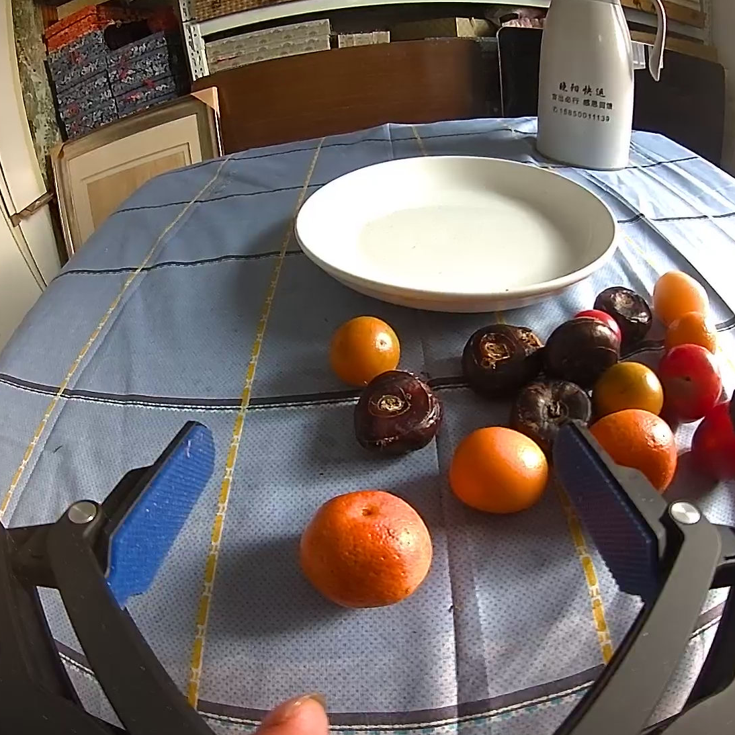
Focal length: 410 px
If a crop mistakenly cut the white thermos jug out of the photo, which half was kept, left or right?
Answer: left
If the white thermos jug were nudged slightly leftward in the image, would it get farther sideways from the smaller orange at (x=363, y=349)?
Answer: no
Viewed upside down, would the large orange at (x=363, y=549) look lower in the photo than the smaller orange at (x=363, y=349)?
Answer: no
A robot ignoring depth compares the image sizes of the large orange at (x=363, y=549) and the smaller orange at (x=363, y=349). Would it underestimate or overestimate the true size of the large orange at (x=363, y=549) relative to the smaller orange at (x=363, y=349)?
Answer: overestimate
